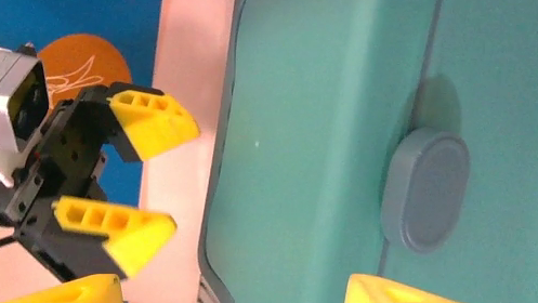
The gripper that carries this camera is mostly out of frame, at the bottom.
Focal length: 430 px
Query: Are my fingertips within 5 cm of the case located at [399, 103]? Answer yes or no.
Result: no
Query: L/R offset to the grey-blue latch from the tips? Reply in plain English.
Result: Probably 7.1 cm right.
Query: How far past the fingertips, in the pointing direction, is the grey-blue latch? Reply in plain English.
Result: Roughly 6.6 cm ahead of the tips.
